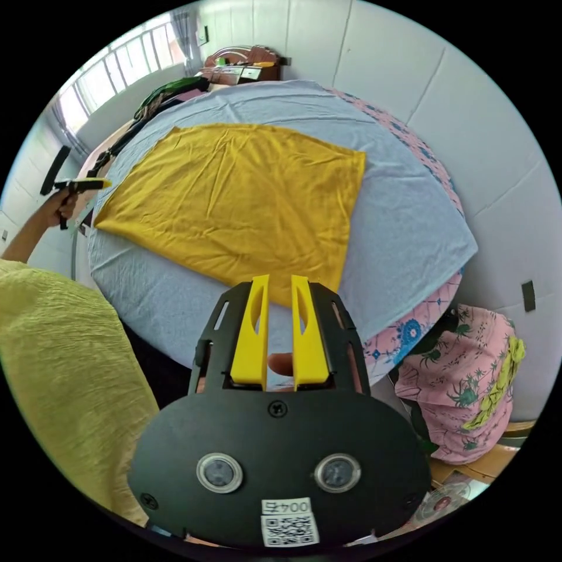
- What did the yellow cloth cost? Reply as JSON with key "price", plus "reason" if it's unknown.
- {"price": null, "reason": "can't tell the price from a photo"}
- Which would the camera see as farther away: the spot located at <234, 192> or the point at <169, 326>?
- the spot located at <234, 192>
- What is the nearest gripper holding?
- It isn't holding anything between its jaws.
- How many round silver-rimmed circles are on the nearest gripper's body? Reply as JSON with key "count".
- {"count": 2}
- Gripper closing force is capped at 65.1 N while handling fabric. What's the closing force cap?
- 65.1 N
